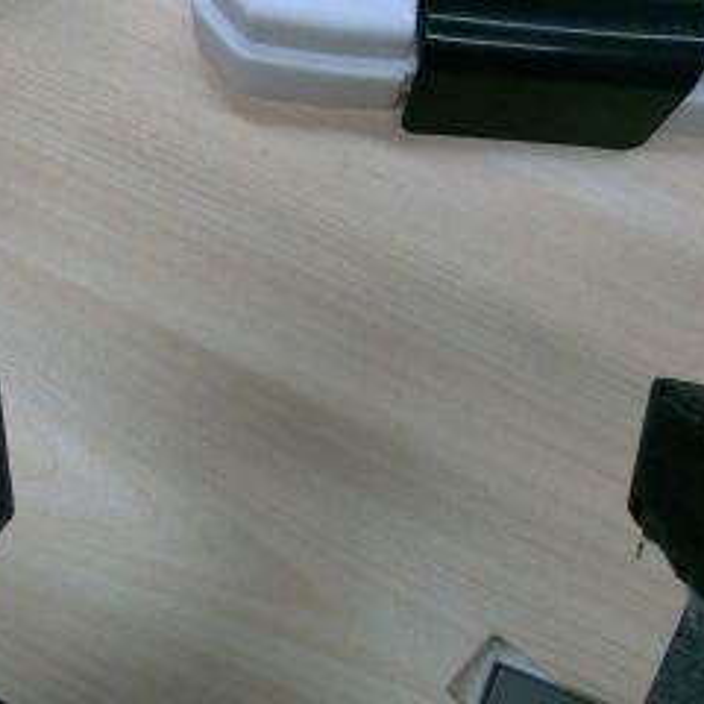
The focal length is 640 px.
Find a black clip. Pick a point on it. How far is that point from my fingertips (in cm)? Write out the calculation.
Where the fingertips would meet: pixel (310, 388), depth ≈ 11.2 cm
Black clip: pixel (555, 71), depth ≈ 15.1 cm
Ahead = object depth - fingertip depth = 15.1 - 11.2 = 3.9 cm
Right of the fingertips ≈ 6.2 cm
Down from the fingertips ≈ -7.3 cm
Distance = sqrt(ahead^2 + right^2 + down^2) = sqrt(3.9^2 + 6.2^2 + (-7.3)^2) = 10.3 cm
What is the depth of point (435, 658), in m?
0.166
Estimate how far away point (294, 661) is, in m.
0.166
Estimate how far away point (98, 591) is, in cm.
16.8
